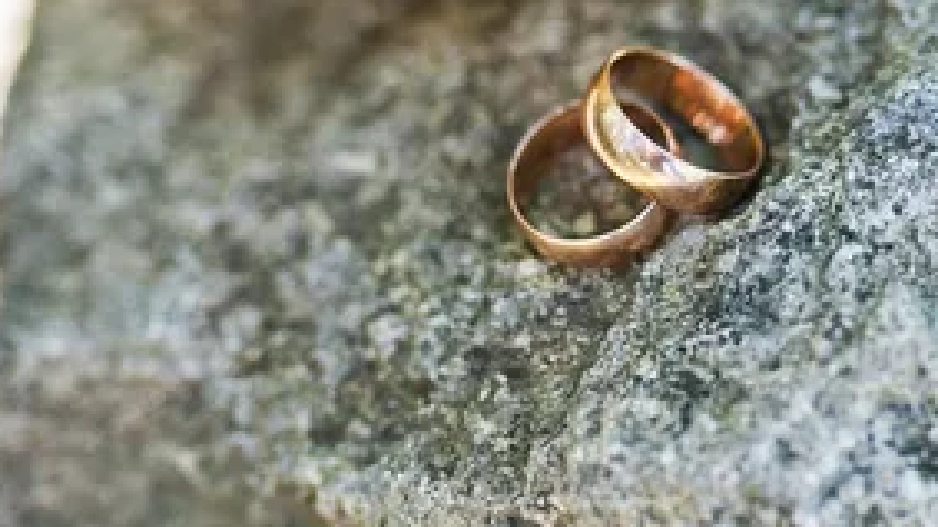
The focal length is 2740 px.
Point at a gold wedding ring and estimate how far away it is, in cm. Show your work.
Pixel: (541, 164)
Endpoints: (531, 127), (634, 256)
Span in the image = √((634 − 531)² + (256 − 127)²) = 165 px
True span ≈ 2.1 cm
Depth = focal length × true span / span in the image = 2740 × 2.1 / 165 = 34.9 cm
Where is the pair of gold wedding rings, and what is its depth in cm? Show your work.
Pixel: (641, 154)
Endpoints: (512, 210), (744, 104)
Span in the image = √((744 − 512)² + (210 − 104)²) = 255 px
True span ≈ 3.2 cm
Depth = focal length × true span / span in the image = 2740 × 3.2 / 255 = 34.4 cm
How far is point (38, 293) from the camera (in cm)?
36.4
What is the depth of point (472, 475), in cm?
32.4
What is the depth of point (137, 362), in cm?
35.7
